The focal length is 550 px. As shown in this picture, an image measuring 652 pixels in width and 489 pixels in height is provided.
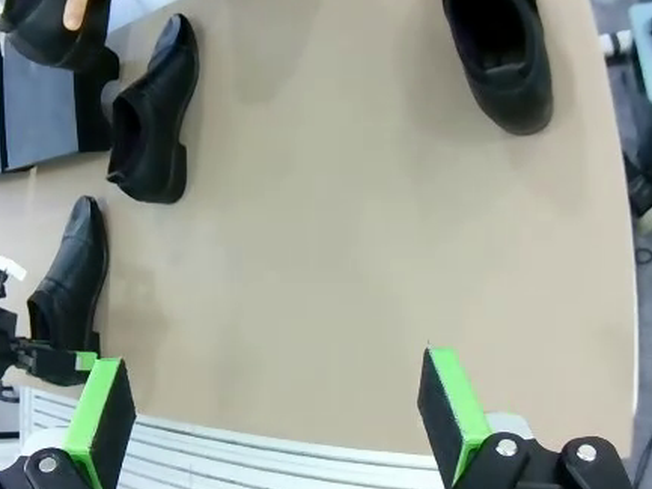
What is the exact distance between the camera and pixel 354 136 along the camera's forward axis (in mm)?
565

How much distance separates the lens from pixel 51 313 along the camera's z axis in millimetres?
655

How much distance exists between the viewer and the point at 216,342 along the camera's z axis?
0.62 metres

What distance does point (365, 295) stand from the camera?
53.5 centimetres

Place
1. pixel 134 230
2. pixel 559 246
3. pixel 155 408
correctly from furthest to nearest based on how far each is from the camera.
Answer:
pixel 134 230 → pixel 155 408 → pixel 559 246

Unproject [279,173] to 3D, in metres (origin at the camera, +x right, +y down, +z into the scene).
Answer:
(-0.051, -0.079, 0.605)

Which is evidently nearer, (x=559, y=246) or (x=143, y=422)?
(x=559, y=246)

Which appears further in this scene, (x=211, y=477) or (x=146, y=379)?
(x=211, y=477)

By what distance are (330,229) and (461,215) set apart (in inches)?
5.44

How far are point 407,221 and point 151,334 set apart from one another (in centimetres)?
36.2

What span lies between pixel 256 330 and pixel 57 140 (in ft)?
1.40

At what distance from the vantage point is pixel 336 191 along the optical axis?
0.57m

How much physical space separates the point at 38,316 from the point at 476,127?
594 millimetres

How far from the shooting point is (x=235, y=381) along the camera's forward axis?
59.8 centimetres

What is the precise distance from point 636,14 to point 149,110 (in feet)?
2.73

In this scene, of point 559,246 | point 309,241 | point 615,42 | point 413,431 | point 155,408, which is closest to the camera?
point 559,246

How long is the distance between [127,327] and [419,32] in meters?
0.52

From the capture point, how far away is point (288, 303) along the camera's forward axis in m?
0.58

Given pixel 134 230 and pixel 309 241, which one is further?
pixel 134 230

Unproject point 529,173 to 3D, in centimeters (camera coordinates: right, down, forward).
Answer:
(18.4, -6.1, 47.0)

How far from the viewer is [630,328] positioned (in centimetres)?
40.9

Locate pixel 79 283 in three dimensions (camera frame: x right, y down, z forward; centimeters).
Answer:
(-33.3, 5.7, 69.0)

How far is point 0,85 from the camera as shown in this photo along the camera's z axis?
0.81 metres
